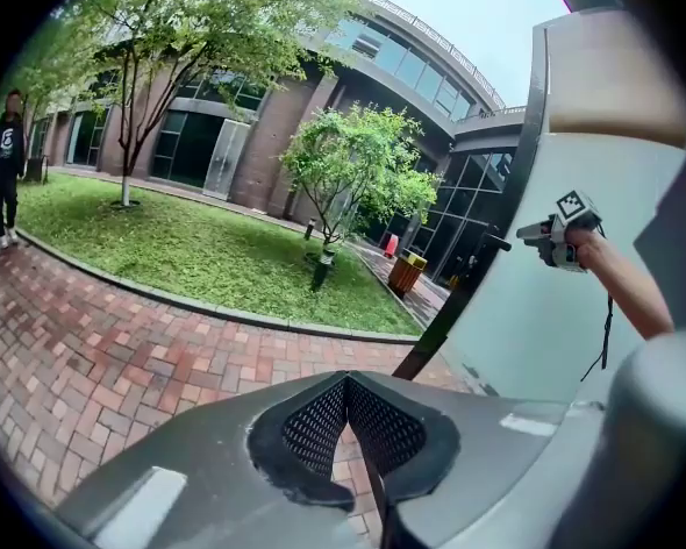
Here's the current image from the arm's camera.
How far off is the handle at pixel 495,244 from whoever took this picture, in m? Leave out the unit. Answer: 0.433
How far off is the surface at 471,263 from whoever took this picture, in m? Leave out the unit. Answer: 0.500
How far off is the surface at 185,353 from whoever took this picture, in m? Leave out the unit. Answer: 0.778
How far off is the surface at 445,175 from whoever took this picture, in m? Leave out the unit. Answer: 5.410
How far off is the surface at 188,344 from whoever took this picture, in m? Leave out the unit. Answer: 0.832
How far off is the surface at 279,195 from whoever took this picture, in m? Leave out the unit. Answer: 4.907
